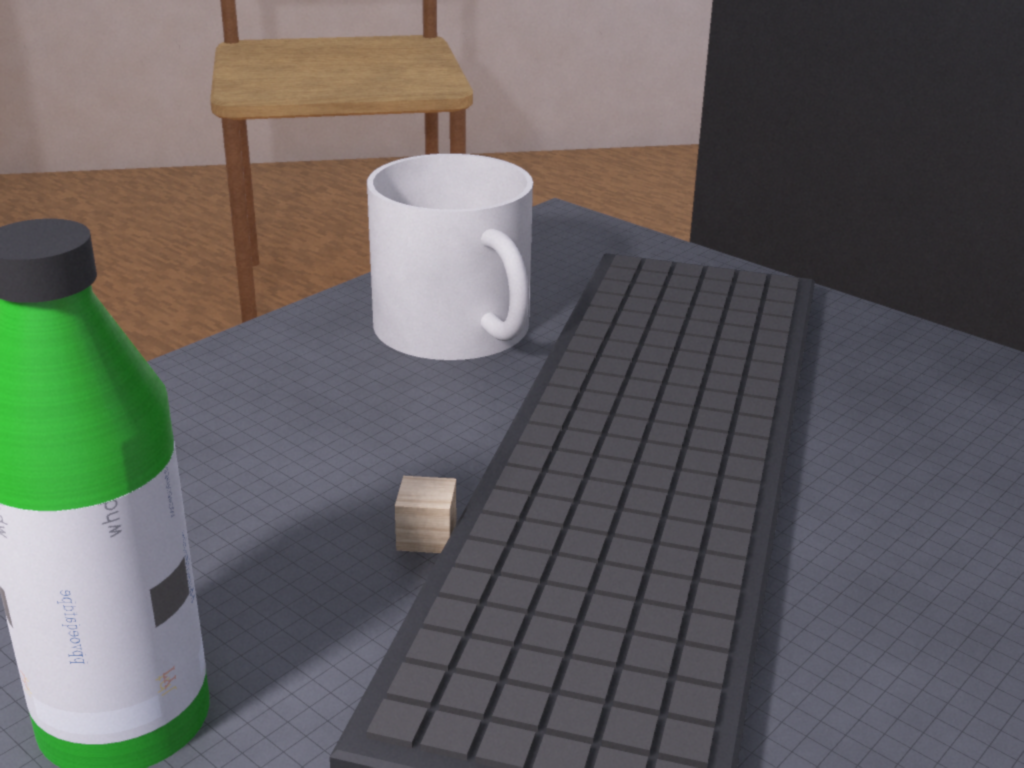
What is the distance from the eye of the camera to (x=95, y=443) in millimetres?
354

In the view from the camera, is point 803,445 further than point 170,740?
Yes

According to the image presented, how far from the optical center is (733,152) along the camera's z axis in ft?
3.324

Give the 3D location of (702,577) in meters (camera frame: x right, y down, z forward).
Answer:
(0.075, 0.076, 0.483)

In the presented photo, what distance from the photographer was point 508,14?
9.968 feet

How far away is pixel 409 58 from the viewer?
226.0cm

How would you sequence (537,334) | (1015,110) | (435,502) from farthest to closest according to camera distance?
(1015,110) → (537,334) → (435,502)

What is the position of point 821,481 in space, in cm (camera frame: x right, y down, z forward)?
(14.4, 4.6, 57.4)

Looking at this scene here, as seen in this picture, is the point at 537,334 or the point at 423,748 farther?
the point at 537,334

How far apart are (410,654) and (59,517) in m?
0.139

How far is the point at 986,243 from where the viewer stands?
0.896 meters

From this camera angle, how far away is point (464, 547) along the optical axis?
497 millimetres

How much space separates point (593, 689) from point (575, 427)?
17.4 centimetres

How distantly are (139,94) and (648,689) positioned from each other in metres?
2.832

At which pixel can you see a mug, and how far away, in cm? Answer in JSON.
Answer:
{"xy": [450, 255], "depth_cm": 64.1}

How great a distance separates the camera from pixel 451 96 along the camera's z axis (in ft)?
6.774

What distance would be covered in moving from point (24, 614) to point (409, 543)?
0.575 feet

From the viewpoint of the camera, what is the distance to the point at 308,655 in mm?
465
